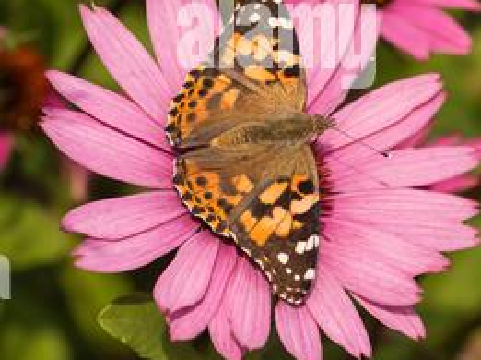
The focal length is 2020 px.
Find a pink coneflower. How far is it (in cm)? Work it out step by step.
Position in the image: (347, 168)
Edge pixels: (52, 80), (443, 268)
Apparent span = sqrt((443 - 52)^2 + (268 - 80)^2) = 434 px
Actual span ≈ 8.0 cm
Distance = focal length * actual span / apparent span = 2020 * 8.0 / 434 = 37.2 cm
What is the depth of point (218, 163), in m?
0.375
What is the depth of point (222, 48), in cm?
38.7
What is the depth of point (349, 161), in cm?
39.5
